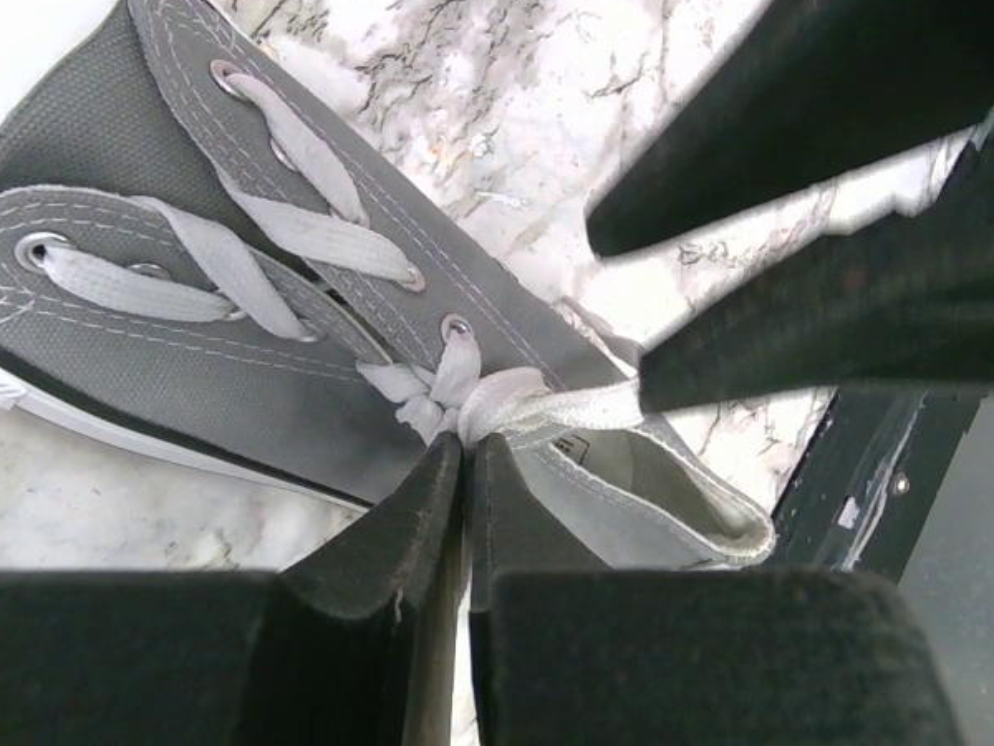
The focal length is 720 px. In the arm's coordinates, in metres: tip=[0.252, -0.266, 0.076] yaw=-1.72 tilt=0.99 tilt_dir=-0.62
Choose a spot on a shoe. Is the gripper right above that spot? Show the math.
Shoe: at (178, 363)
Going straight down, the gripper lands at: (404, 431)
Offset right in the picture ≈ -0.051 m
Offset up in the picture ≈ 0.017 m
Picture right, in the arm's axes = (cos(yaw), sin(yaw)) = (cos(-1.72), sin(-1.72)) = (-0.149, -0.989)
Picture up, in the arm's axes = (-sin(yaw), cos(yaw)) = (0.989, -0.149)
Move = offset right * picture right + offset up * picture up = -0.051 * (-0.149, -0.989) + 0.017 * (0.989, -0.149) = (0.024, 0.048) m
Target = tip + move = (0.252, -0.266) + (0.024, 0.048) = (0.276, -0.218) m
Distance to move = sqrt(0.024^2 + 0.048^2) = 0.054 m
Lined up (within 0.02 m)? 0.054 >= 0.02, so no
